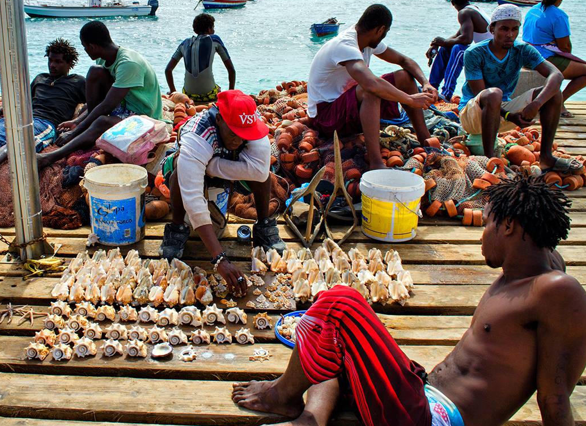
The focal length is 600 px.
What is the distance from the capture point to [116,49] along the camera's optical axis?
423 cm

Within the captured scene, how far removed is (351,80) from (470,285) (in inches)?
75.1

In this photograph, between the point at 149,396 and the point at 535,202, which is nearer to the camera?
the point at 535,202

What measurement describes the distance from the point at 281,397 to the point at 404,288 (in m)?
1.09

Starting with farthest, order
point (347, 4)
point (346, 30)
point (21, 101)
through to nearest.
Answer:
point (347, 4) > point (346, 30) > point (21, 101)

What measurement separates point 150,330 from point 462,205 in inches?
93.8

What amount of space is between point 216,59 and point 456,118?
1285 cm

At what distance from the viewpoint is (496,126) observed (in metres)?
4.47

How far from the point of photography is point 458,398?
1.78 metres

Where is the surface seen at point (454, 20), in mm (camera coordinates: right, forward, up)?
(7166, 26617, 8542)

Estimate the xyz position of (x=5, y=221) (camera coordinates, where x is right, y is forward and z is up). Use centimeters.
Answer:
(-177, 365, -5)

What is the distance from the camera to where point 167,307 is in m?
2.78

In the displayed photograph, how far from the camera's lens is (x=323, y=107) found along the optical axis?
4.47m

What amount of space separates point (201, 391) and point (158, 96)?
2.82m

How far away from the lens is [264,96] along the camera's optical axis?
6.31 m

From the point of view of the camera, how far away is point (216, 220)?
11.4ft

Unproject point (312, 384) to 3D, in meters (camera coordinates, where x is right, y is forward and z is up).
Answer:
(0.06, 1.96, -0.56)

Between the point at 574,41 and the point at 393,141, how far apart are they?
20.1m

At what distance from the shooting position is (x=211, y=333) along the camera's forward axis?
258cm

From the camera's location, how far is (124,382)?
2247mm

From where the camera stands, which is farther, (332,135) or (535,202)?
(332,135)

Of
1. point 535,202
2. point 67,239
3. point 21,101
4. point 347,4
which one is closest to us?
point 535,202

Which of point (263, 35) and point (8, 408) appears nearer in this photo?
point (8, 408)
